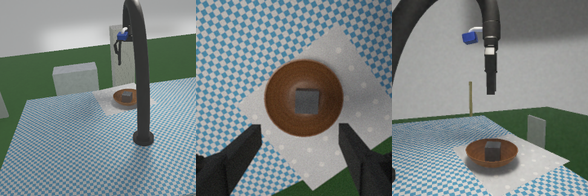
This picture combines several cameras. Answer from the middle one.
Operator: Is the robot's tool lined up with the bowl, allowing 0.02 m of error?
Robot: No
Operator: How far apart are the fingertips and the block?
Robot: 0.172 m
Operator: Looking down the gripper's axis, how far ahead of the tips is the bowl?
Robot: 0.218 m
